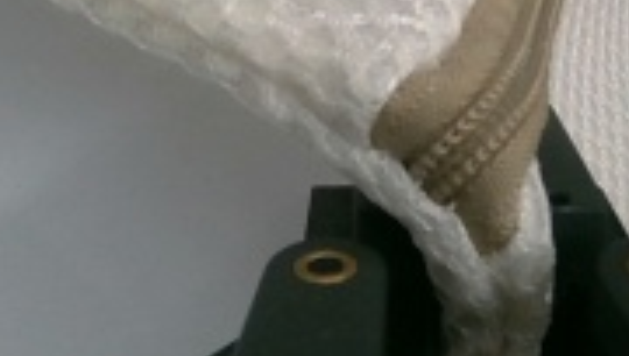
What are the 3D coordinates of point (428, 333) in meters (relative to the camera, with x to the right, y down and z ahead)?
(0.012, 0.016, 0.081)

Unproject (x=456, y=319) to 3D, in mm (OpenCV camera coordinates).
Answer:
(15, 15, 80)

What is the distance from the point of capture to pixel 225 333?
4.88 inches

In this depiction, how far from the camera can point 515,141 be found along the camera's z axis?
0.252ft

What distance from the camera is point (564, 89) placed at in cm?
14.2

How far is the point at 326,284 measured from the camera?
69 mm

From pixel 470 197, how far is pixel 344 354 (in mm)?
23

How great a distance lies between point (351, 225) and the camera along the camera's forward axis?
0.084 meters

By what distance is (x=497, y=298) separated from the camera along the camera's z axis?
3.04 inches

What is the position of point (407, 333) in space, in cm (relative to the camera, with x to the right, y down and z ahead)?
(1.0, 1.6, 7.9)

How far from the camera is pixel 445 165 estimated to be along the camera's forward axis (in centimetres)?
7.4

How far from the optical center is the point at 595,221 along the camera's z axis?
0.251 feet

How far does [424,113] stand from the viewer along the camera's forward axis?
2.87 inches
